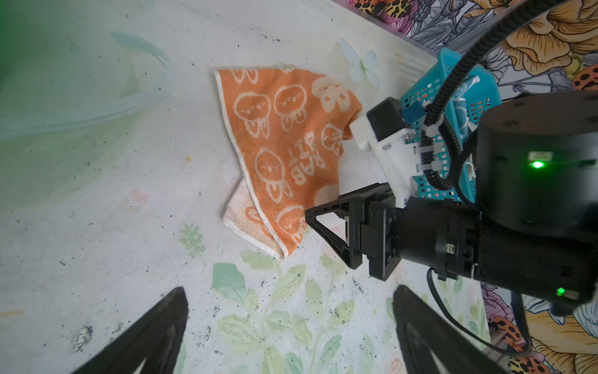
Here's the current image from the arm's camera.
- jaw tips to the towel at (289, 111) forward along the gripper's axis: 25 cm
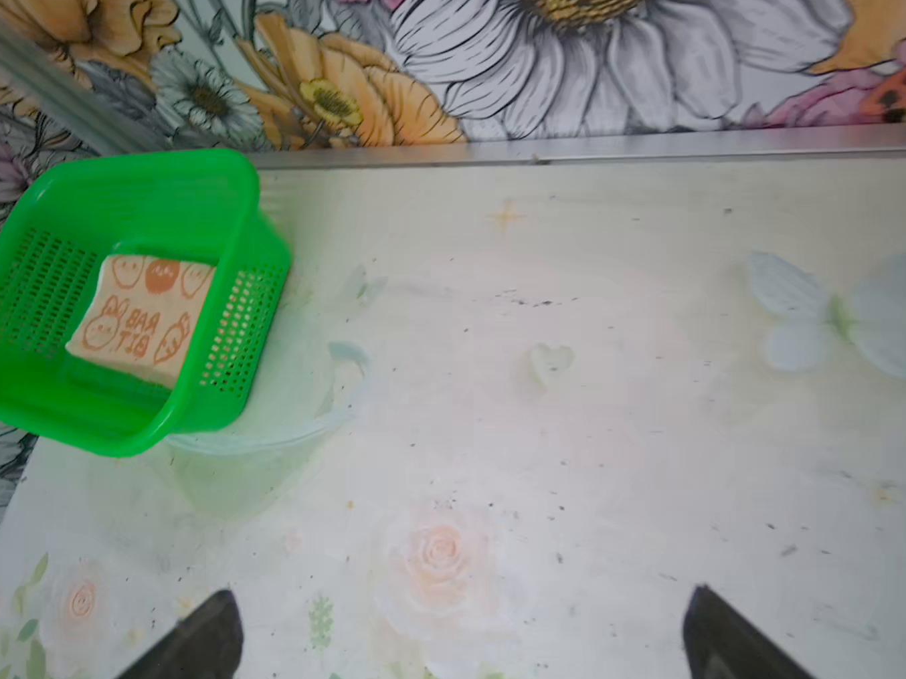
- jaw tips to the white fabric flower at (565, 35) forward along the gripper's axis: 34 cm
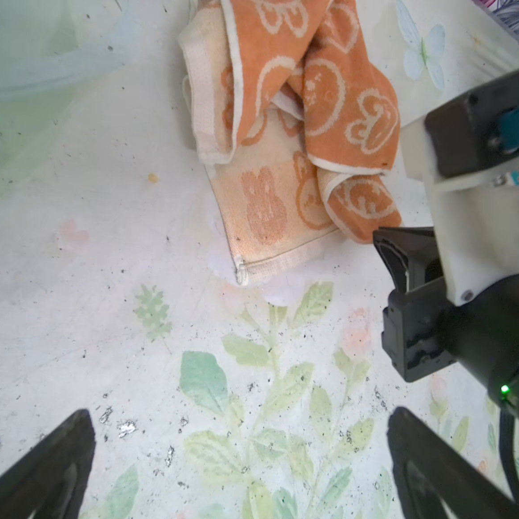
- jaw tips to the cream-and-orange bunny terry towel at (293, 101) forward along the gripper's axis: 21 cm
